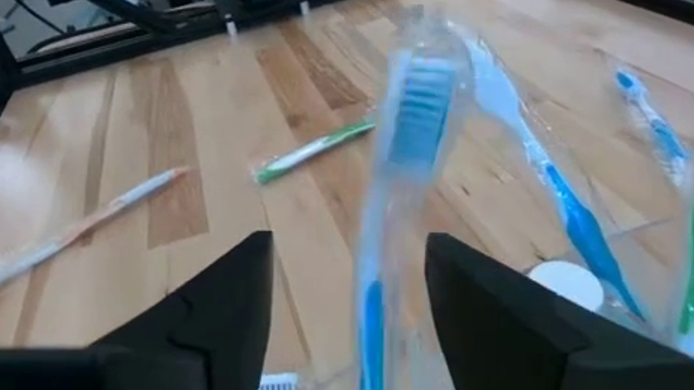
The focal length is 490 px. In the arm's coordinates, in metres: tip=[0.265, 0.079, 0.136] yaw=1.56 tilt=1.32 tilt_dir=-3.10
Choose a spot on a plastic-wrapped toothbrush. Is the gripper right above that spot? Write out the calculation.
Plastic-wrapped toothbrush: at (418, 114)
Going straight down, the gripper lands: below the image
Offset right in the image ≈ 0.020 m
Offset up in the image ≈ 0.018 m
Image right, in the arm's axes = (cos(yaw), sin(yaw)) = (cos(1.56), sin(1.56)) = (0.011, 1.000)
Image up, in the arm's axes = (-sin(yaw), cos(yaw)) = (-1.000, 0.011)
Move = offset right · image right + offset up · image up = 0.020 · (0.011, 1.000) + 0.018 · (-1.000, 0.011) = (-0.018, 0.020) m
Target = tip + move = (0.265, 0.079) + (-0.018, 0.020) = (0.247, 0.099) m
Distance to move = √((-0.018)² + 0.020²) = 0.027 m
Lined up (within 0.02 m)? 0.027 ≥ 0.02, so no
